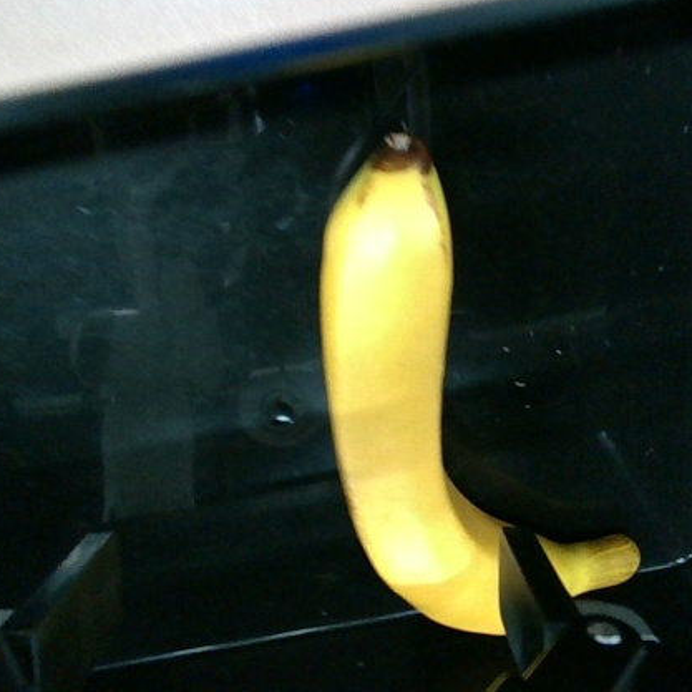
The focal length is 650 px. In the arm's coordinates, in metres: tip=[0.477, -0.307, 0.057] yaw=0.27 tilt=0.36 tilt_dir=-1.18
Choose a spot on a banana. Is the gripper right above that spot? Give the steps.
Banana: at (432, 543)
Spot straight below the gripper: (314, 403)
Offset right in the image ≈ 0.035 m
Offset up in the image ≈ -0.030 m
Image right, in the arm's axes = (cos(yaw), sin(yaw)) = (cos(0.27), sin(0.27)) = (0.964, 0.267)
Image up, in the arm's axes = (-sin(yaw), cos(yaw)) = (-0.267, 0.964)
Move = offset right * image right + offset up * image up = 0.035 * (0.964, 0.267) + (-0.030) * (-0.267, 0.964) = (0.042, -0.020) m
New position = tip + move = (0.477, -0.307) + (0.042, -0.020) = (0.519, -0.327) m
Distance to move = sqrt(0.042^2 + (-0.020)^2) = 0.047 m
Lined up (within 0.02 m)? 0.047 >= 0.02, so no
